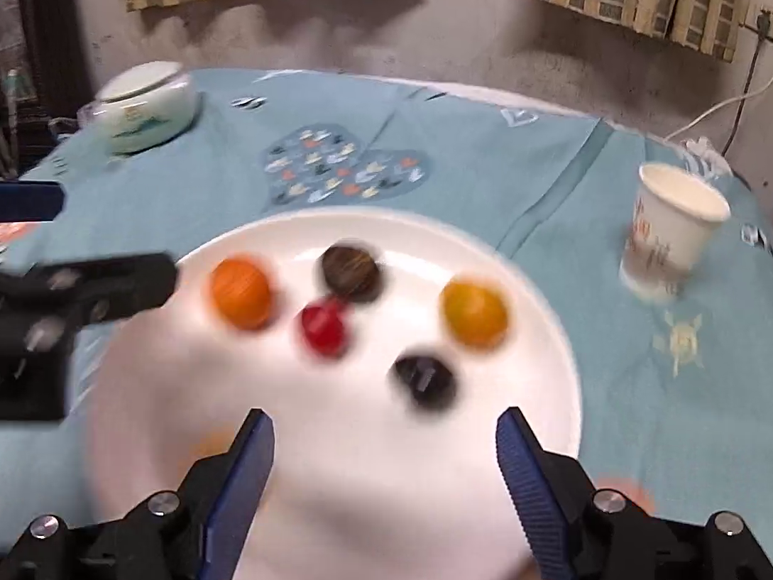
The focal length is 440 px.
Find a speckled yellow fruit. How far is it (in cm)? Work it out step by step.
Location: (473, 311)
Endpoints: (441, 302), (507, 327)
Apparent span = sqrt((507 - 441)**2 + (327 - 302)**2) = 71 px
Physical span ~ 3.9 cm
Distance from the camera = focal length * physical span / apparent span = 440 * 3.9 / 71 = 24.2 cm
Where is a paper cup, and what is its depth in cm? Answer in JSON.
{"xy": [678, 208], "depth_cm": 22.2}
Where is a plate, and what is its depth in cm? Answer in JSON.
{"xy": [387, 529], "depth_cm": 18.1}
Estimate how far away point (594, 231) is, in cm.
33.0
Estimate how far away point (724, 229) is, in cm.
31.9
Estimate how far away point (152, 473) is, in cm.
18.7
